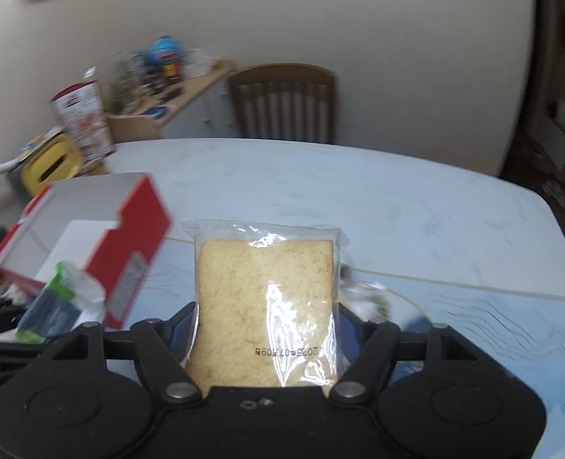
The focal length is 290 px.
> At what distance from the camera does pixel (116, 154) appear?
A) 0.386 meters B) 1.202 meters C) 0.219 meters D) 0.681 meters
D
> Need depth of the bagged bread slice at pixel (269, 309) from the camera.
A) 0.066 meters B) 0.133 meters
B
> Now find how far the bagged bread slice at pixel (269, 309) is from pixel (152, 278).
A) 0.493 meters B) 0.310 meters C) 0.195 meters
B
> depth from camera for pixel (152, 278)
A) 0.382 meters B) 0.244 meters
A
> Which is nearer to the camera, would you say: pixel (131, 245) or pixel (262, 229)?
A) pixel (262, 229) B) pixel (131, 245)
A
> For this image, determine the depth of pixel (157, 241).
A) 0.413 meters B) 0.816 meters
A
